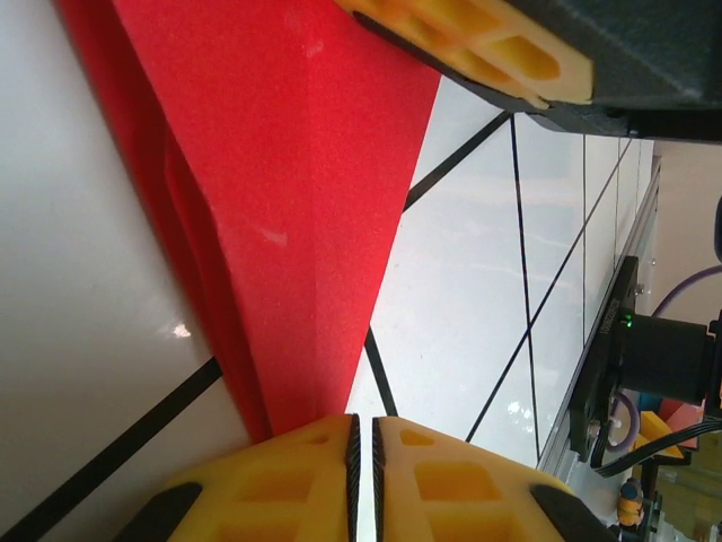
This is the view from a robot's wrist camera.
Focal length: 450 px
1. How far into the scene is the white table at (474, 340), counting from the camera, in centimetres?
15.8
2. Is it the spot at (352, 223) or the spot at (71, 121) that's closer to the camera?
spot at (71, 121)
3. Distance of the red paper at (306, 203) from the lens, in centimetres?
8.2
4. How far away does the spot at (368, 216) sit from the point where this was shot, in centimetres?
9.8
